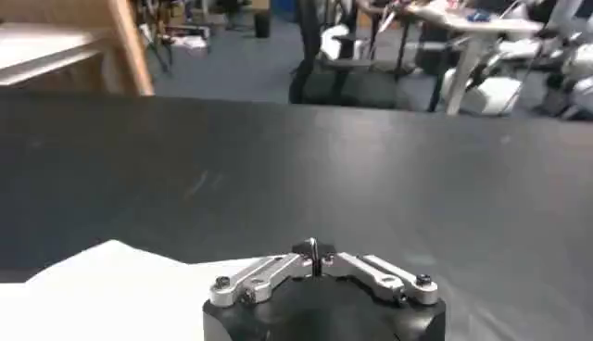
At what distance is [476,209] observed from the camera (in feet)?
0.928

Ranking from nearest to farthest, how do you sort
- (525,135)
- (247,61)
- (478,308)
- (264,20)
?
(478,308)
(525,135)
(247,61)
(264,20)

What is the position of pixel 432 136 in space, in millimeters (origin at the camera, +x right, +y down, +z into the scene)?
(180, -51, 406)

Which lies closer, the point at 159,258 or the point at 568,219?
the point at 159,258

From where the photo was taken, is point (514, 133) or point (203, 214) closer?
point (203, 214)

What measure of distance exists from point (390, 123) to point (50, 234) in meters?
0.407

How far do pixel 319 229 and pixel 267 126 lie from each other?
20.7 centimetres

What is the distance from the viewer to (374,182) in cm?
31.7

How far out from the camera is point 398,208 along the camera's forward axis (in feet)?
0.930

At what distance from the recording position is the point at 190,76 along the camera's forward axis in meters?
3.197

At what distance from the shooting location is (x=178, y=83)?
299.3cm

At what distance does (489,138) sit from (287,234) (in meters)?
0.322

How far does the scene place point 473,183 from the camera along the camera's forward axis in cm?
32.0

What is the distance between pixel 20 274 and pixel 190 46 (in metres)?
4.240

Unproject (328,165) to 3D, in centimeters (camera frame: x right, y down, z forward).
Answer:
(3.3, -1.0, 34.2)

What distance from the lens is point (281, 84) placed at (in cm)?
308.6

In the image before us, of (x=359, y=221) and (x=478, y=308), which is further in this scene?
(x=359, y=221)

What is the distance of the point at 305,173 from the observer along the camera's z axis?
327mm

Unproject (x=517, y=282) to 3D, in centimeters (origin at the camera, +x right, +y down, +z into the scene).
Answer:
(15.9, 7.8, 21.7)

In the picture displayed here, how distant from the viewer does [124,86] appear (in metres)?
1.115

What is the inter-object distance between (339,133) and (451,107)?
53.13 inches

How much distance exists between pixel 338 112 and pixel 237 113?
0.154 m

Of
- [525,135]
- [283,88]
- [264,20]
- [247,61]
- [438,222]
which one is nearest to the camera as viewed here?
[438,222]
